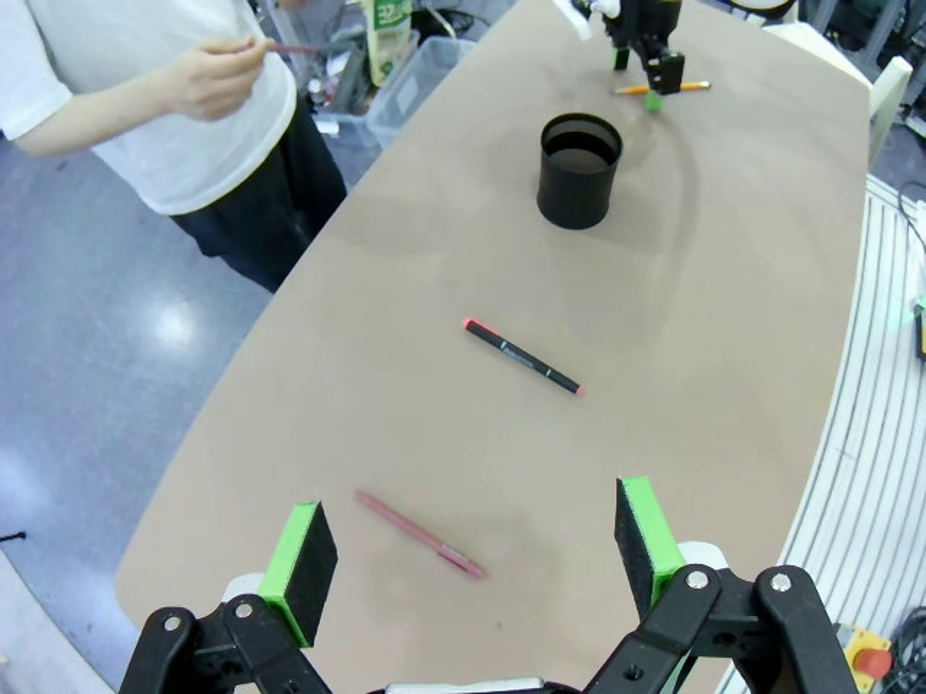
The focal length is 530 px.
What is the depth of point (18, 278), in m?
1.89
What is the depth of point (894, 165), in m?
1.62
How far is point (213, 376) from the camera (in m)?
1.60
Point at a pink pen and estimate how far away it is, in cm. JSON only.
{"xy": [420, 532], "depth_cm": 46.5}
